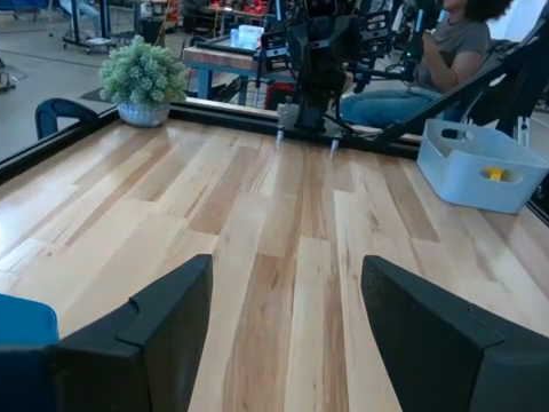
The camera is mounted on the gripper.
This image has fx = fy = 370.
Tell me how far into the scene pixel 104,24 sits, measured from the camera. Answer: 473.5 cm
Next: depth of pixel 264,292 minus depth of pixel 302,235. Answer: -9.5 cm
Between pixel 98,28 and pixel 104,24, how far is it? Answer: 14.5 cm
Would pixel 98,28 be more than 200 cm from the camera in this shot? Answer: Yep
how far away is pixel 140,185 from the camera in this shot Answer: 48.2 cm
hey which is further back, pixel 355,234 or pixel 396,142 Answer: Pixel 396,142
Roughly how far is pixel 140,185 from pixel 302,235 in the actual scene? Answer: 22.3 cm
